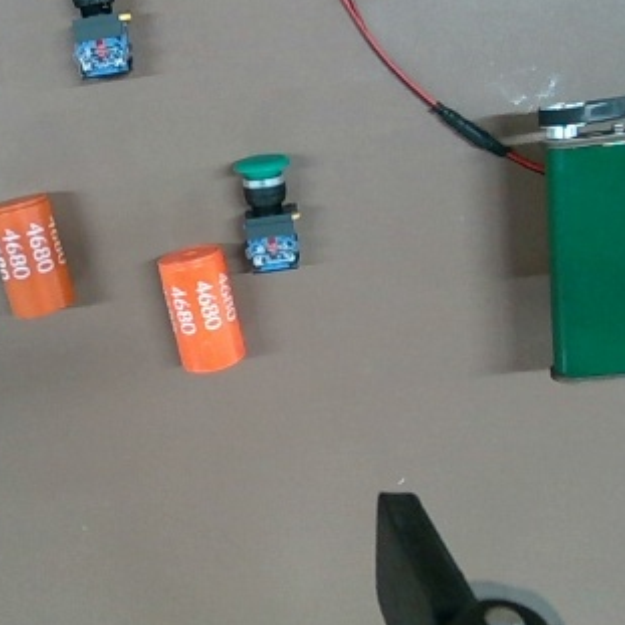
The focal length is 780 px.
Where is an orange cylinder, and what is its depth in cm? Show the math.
Pixel: (23, 236)
Endpoints: (14, 200), (46, 315)
Size in pixels = √((46 - 14)² + (315 - 200)²) = 119 px
True size ≈ 8.2 cm
Distance from the camera = focal length · true size / size in pixels = 780 · 8.2 / 119 = 53.7 cm
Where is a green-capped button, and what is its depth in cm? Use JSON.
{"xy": [264, 165], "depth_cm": 52.5}
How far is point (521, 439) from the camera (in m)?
0.579
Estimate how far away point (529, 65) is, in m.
0.527
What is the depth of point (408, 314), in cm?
56.5
